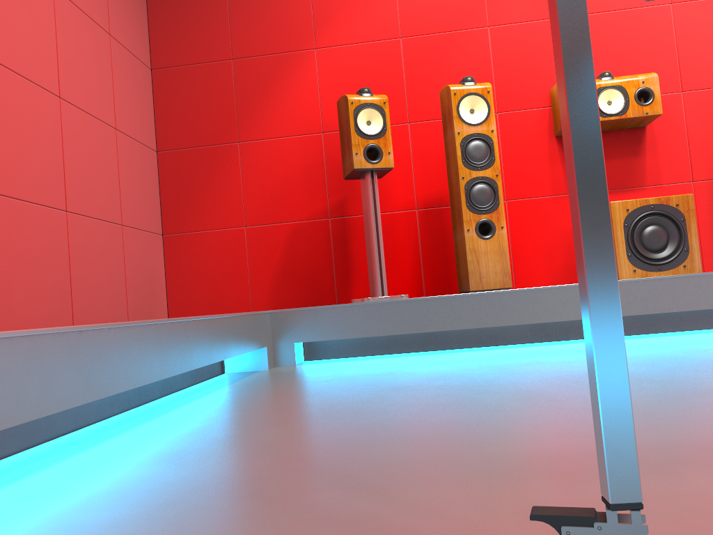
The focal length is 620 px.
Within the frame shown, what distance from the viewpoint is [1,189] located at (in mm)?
2238

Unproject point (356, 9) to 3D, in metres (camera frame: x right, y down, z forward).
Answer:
(0.00, -1.50, 3.59)

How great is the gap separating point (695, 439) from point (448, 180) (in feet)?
7.56

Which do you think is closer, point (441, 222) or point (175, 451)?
point (175, 451)

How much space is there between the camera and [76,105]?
2809mm

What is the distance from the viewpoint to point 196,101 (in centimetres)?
366

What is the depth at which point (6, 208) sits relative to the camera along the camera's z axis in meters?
2.26

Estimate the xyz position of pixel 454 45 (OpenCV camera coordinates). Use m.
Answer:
(0.56, -1.27, 3.53)

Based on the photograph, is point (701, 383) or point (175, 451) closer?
point (175, 451)

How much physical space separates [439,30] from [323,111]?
0.80m

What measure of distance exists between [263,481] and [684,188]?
3.20m

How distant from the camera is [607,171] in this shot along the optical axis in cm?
341

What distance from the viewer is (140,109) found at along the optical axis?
3.50 m

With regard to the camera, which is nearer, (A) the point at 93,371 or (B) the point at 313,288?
(A) the point at 93,371

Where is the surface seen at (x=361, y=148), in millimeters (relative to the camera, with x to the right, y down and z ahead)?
(25, -575, 2974)

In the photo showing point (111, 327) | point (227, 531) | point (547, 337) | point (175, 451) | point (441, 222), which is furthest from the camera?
point (441, 222)

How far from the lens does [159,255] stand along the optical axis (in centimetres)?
357

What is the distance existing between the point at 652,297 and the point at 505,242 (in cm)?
68

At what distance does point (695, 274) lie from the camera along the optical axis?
2.58 meters

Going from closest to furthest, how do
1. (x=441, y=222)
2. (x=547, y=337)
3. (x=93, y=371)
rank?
(x=93, y=371) < (x=547, y=337) < (x=441, y=222)

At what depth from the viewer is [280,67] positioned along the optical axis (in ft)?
11.9

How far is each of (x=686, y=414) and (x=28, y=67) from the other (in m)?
2.58

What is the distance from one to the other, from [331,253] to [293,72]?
3.58 ft
